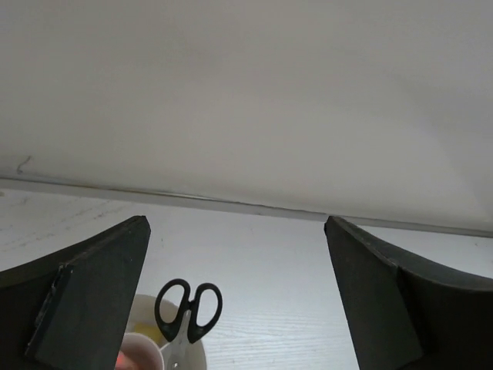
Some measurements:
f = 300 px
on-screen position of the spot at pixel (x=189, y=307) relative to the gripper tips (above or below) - below
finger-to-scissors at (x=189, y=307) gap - 7.5 inches
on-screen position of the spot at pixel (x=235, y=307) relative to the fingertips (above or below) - below
